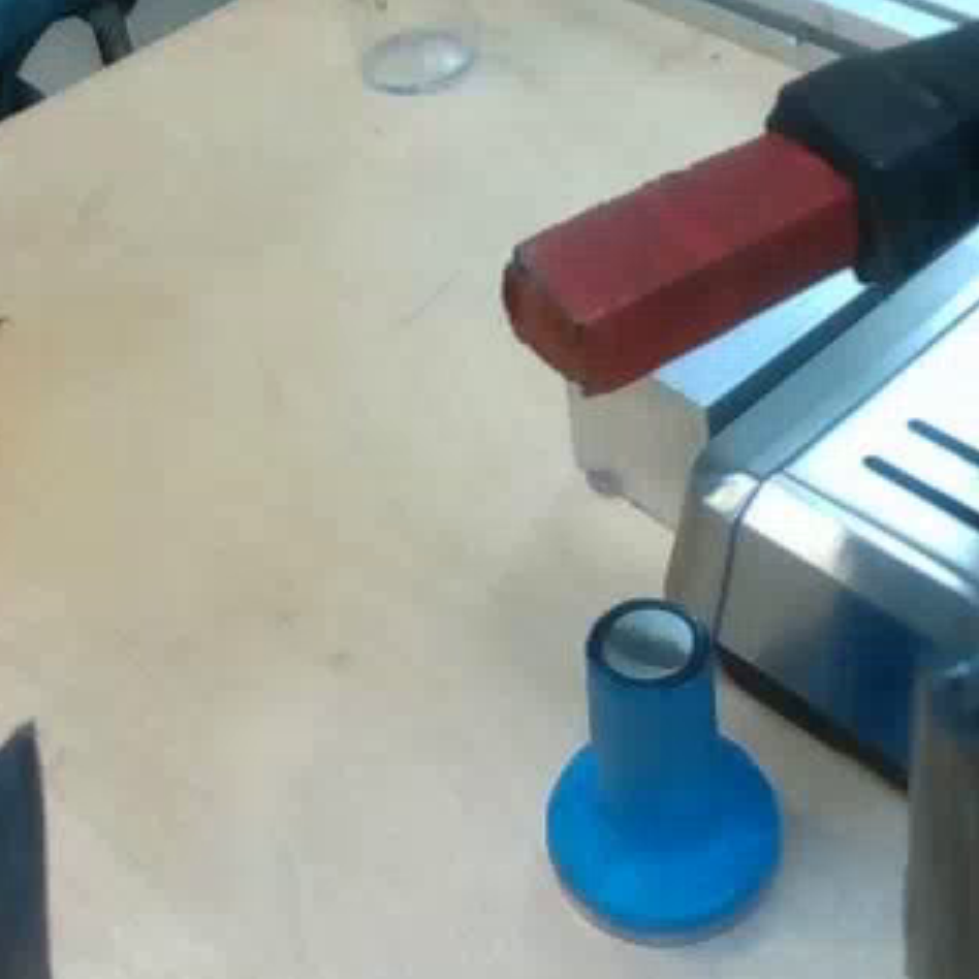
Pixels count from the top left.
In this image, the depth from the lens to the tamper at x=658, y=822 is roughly 39.2 cm.
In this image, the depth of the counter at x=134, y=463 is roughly 53.5 cm.
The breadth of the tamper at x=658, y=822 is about 4.3 cm.
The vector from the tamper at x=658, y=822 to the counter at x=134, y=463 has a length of 20.7 cm.
